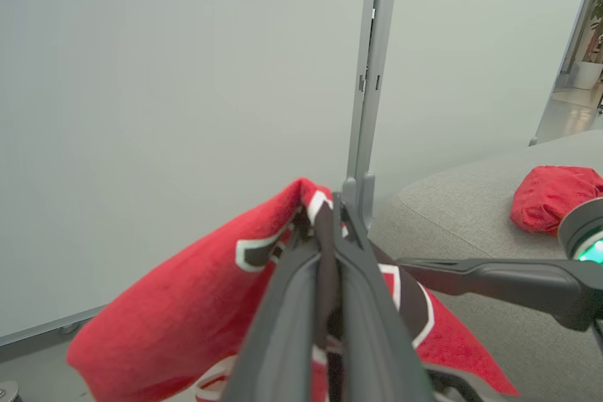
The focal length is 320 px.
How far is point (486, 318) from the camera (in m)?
0.438
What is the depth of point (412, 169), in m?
1.014
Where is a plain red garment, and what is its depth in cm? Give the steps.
Pixel: (556, 188)
Endpoints: (513, 221), (595, 171)
Size in pixels = √((595 − 513)² + (221 − 171)²) = 96 px
True size ≈ 13.1 cm
Depth = focal length × true size ÷ size in pixels = 320 × 13.1 ÷ 96 = 43.7 cm
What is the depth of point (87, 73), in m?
0.486
